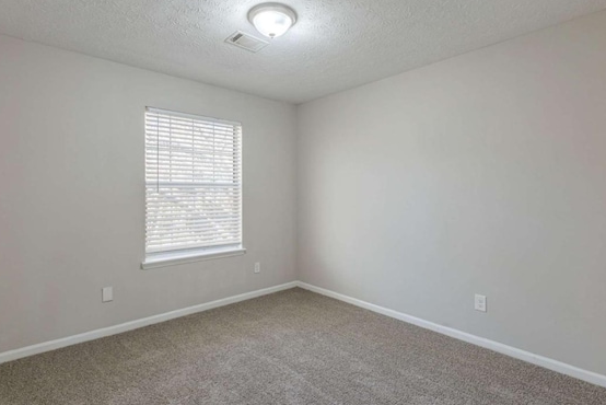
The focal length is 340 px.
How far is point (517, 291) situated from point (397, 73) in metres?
2.20

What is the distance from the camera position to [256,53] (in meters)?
2.81

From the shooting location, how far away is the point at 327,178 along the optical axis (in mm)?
4142

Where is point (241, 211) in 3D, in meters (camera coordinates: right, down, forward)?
(-0.73, 0.11, 3.92)

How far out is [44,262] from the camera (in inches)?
102

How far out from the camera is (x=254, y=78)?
3.42 m

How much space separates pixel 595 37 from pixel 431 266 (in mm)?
2031

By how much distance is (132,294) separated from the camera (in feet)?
10.1

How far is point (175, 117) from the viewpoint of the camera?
337 centimetres

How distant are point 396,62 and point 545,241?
188 cm

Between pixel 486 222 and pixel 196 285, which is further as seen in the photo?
pixel 196 285

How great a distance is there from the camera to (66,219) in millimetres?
2675

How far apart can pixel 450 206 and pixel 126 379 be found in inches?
113

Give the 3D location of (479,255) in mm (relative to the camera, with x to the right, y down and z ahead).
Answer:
(1461, 441, 2886)

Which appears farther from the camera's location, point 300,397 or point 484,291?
point 484,291

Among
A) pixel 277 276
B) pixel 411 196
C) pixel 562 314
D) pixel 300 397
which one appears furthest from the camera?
pixel 277 276

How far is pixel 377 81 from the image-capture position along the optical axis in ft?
11.7

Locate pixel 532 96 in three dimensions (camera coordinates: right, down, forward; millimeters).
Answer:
(1695, -785, 2593)

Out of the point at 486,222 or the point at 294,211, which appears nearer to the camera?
the point at 486,222

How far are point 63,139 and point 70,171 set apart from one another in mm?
262

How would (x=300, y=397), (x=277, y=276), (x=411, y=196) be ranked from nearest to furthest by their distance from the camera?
(x=300, y=397)
(x=411, y=196)
(x=277, y=276)

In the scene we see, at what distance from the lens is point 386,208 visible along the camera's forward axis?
3540 mm

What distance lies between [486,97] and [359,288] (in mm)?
2237
